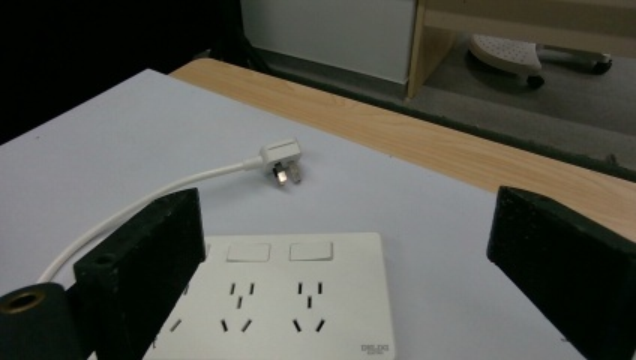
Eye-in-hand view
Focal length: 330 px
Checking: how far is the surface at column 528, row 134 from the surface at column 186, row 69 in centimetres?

122.5 cm

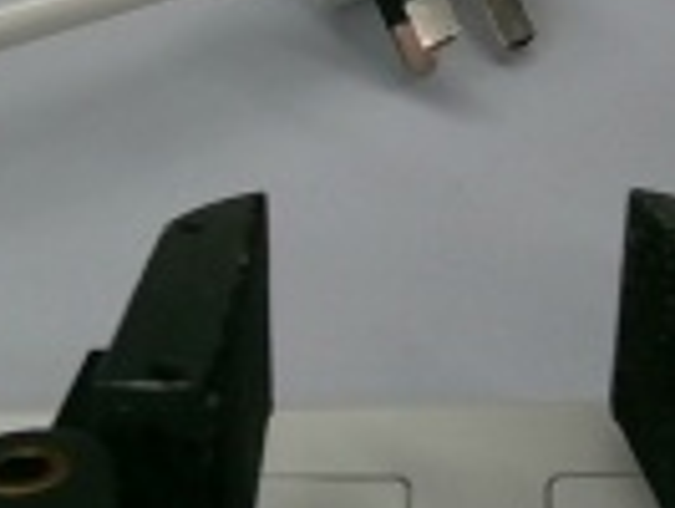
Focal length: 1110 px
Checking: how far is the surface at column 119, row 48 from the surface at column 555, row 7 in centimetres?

7.8 cm

